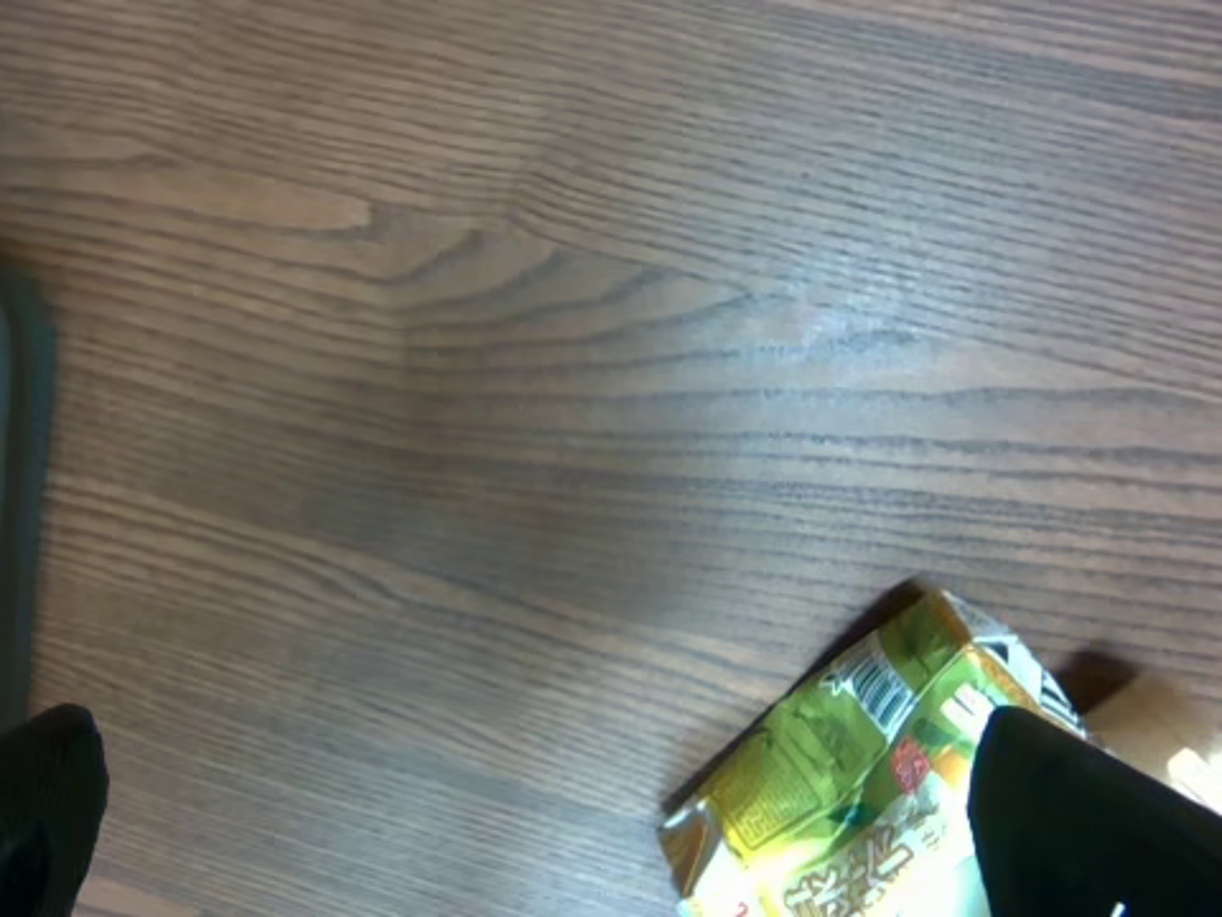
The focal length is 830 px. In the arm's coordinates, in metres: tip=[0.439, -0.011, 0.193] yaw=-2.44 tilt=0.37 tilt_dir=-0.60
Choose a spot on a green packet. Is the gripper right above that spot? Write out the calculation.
Green packet: at (815, 831)
Going straight down, the gripper lands at: (577, 500)
Offset right in the image ≈ 0.078 m
Offset up in the image ≈ -0.098 m
Image right, in the arm's axes = (cos(yaw), sin(yaw)) = (cos(-2.44), sin(-2.44)) = (-0.764, -0.645)
Image up, in the arm's axes = (-sin(yaw), cos(yaw)) = (0.645, -0.764)
Move = offset right × image right + offset up × image up = 0.078 × (-0.764, -0.645) + (-0.098) × (0.645, -0.764) = (-0.123, 0.025) m
Target = tip + move = (0.439, -0.011) + (-0.123, 0.025) = (0.316, 0.014) m
Length of the move = √((-0.123)² + 0.025²) = 0.126 m
Lined up (within 0.02 m)? 0.126 ≥ 0.02, so no
